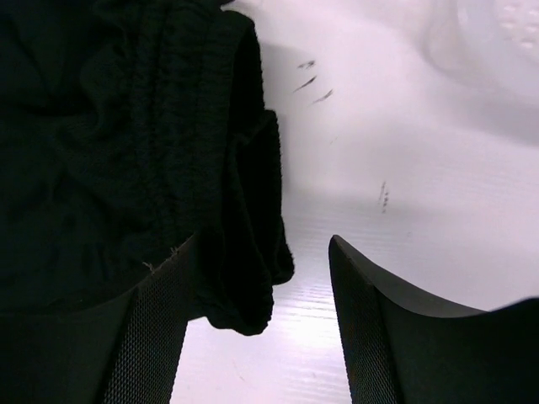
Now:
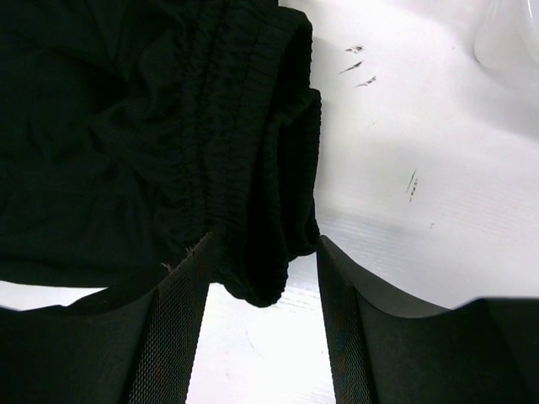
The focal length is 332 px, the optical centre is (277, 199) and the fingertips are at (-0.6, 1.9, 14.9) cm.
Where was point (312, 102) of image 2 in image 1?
[268, 121]
